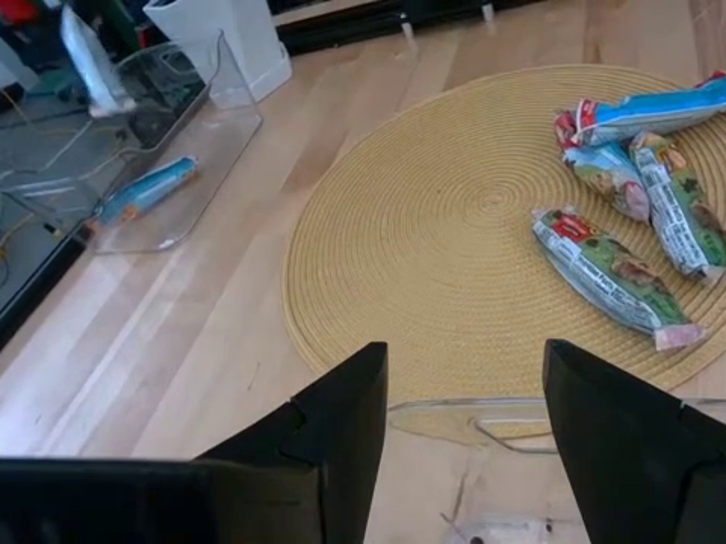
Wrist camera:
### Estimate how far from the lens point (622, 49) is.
0.461 metres

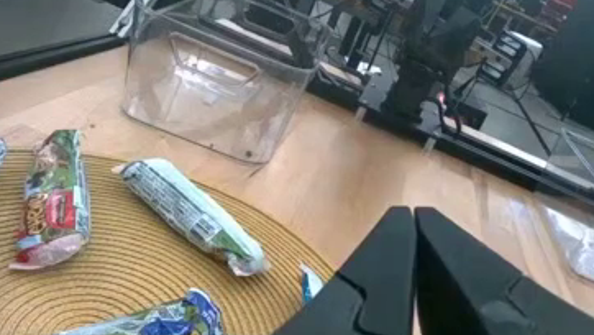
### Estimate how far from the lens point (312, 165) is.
0.560 metres

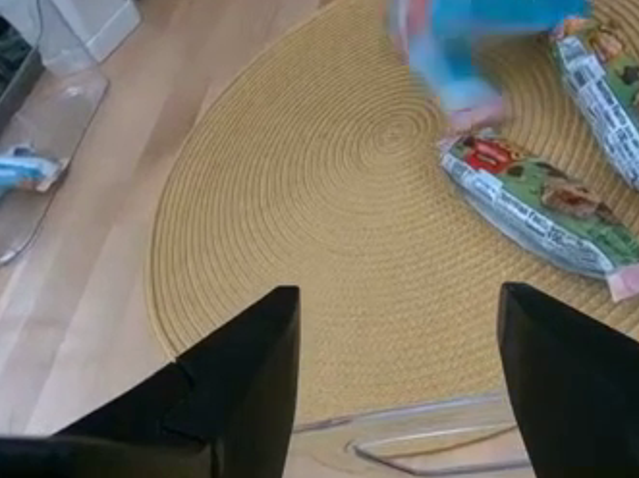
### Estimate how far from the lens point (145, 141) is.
0.531 metres

